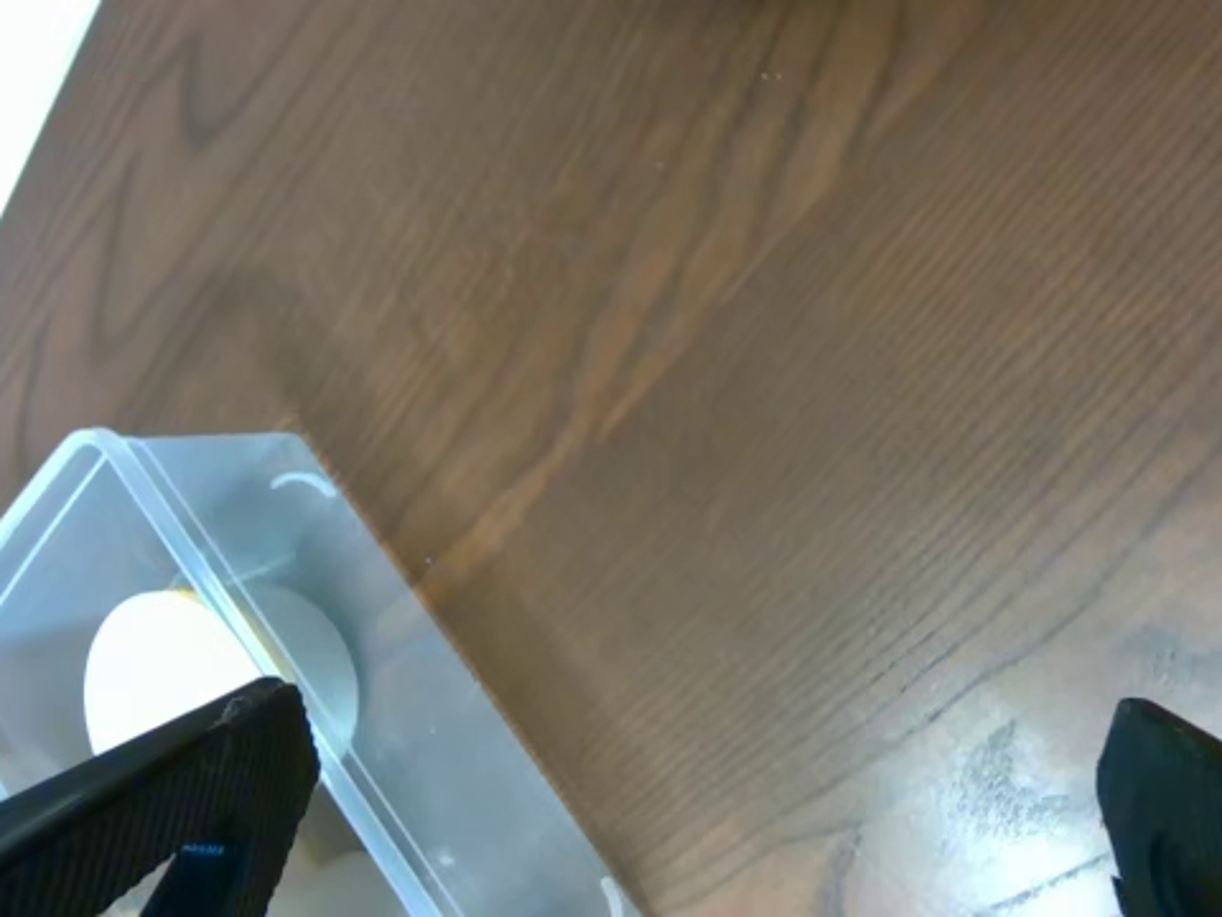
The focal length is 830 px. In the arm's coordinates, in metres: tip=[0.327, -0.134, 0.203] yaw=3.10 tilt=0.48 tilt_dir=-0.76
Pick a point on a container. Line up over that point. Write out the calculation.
Container: at (105, 508)
Spot straight below the gripper: (917, 487)
Gap right in the image ≈ -0.325 m
Gap up in the image ≈ -0.020 m
Image right, in the arm's axes = (cos(yaw), sin(yaw)) = (cos(3.10), sin(3.10)) = (-0.999, 0.042)
Image up, in the arm's axes = (-sin(yaw), cos(yaw)) = (-0.042, -0.999)
Move = gap right × image right + gap up × image up = -0.325 × (-0.999, 0.042) + (-0.020) × (-0.042, -0.999) = (0.326, 0.006) m
Target = tip + move = (0.327, -0.134) + (0.326, 0.006) = (0.653, -0.128) m
Distance to move = √(0.326² + 0.006²) = 0.326 m
Lined up already (within 0.02 m)? 0.326 ≥ 0.02, so no
